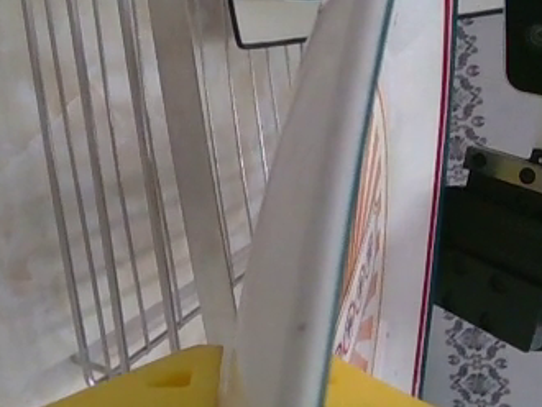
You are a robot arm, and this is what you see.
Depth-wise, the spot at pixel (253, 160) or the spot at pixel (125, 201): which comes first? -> spot at pixel (125, 201)
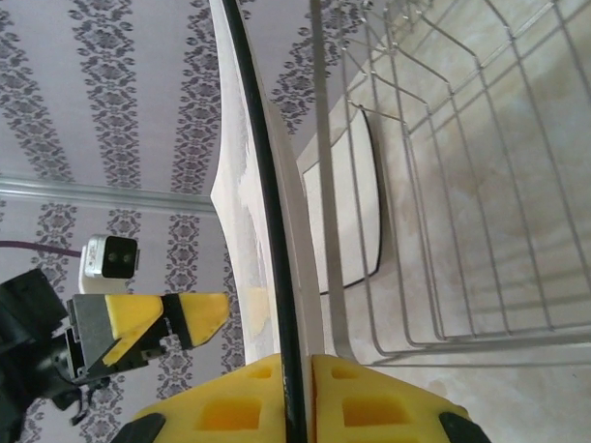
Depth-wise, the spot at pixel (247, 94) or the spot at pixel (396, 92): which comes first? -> spot at pixel (247, 94)
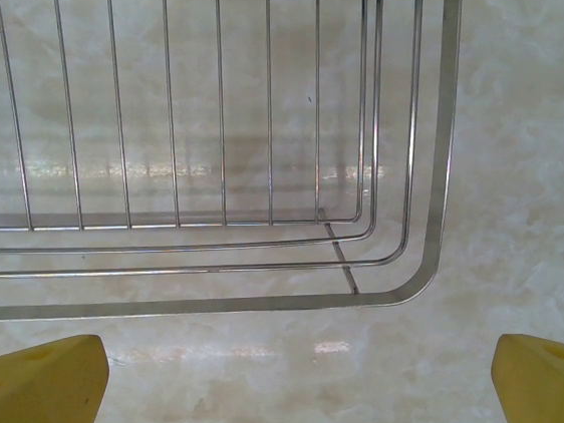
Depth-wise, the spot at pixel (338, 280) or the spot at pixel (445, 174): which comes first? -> spot at pixel (445, 174)
